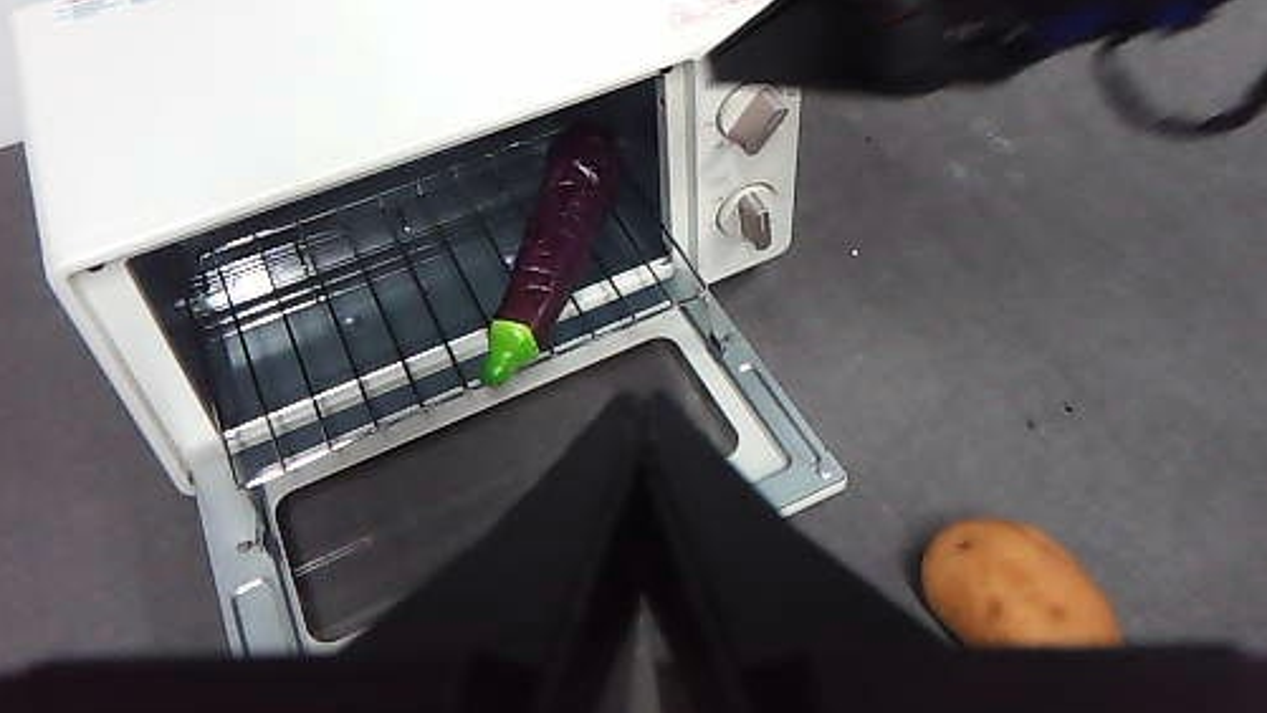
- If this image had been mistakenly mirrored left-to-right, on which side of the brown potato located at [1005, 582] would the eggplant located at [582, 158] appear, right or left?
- Right
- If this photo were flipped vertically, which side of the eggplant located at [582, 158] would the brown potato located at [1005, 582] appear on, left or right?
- Right
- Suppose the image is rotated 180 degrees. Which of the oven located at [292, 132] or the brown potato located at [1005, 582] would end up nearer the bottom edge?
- The oven
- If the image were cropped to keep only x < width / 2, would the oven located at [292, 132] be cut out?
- No
